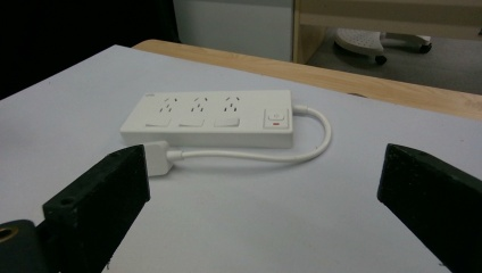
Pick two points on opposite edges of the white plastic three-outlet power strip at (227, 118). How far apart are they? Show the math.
True size: about 21.0 cm
Edge pixels: (127, 118), (291, 118)
Size in the image = 291 - 127 = 164 px
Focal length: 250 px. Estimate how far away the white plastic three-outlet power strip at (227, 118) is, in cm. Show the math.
Depth = focal length * true size / size in the image = 250 * 21.0 / 164 = 32.0 cm
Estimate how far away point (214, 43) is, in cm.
168.2
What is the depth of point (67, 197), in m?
0.061
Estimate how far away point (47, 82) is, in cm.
48.7
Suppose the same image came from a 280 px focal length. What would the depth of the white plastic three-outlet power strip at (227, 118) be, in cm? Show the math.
Depth = focal length * true size / size in the image = 280 * 21.0 / 164 = 35.9 cm
